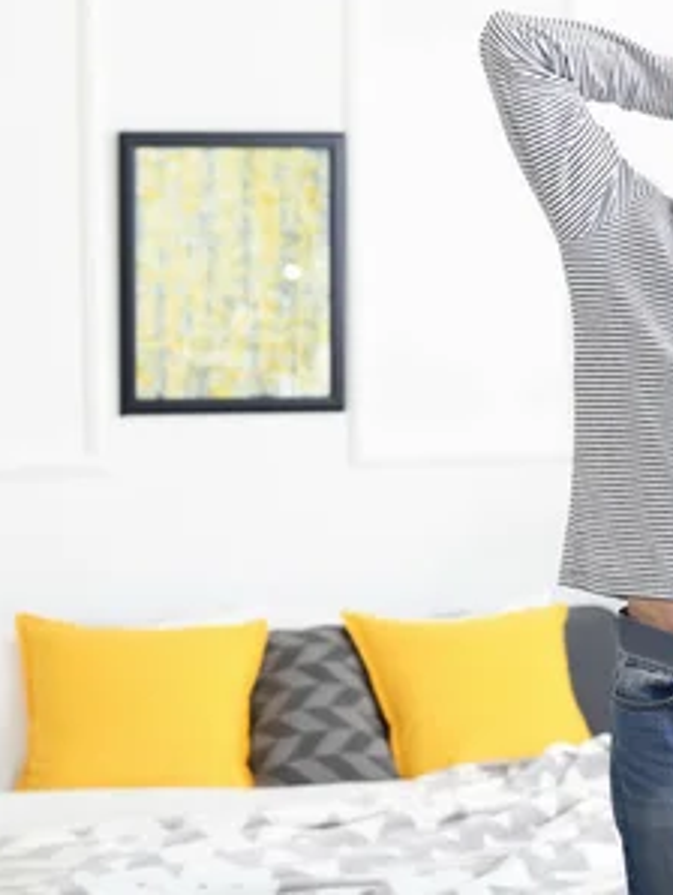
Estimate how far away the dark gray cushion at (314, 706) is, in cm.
509.8
